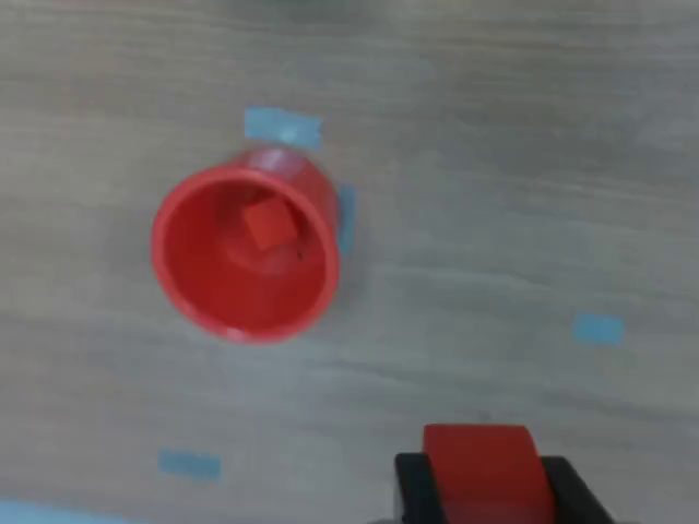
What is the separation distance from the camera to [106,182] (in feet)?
1.329

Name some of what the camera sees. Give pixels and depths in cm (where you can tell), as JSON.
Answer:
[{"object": "red cube", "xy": [481, 467]}, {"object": "red cup", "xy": [241, 252], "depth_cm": 40.2}]

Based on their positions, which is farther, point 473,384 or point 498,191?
point 473,384

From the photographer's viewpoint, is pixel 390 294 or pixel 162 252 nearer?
pixel 162 252

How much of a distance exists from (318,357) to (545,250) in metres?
0.158

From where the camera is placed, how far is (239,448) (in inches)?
18.70

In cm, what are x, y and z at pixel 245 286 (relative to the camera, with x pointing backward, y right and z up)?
(-38.9, -6.0, -1.3)

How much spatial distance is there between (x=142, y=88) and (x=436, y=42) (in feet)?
0.543

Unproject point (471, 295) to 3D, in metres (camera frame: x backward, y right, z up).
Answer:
(-0.406, 0.075, -0.019)

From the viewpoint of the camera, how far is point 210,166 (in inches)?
15.47

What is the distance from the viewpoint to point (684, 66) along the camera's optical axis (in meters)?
0.342

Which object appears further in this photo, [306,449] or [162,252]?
[306,449]

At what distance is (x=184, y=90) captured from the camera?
37.7cm

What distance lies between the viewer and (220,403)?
461 millimetres

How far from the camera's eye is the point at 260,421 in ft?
1.521

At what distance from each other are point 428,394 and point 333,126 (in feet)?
0.608

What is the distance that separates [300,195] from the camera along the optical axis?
315 millimetres

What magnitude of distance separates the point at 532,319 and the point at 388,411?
4.49 inches
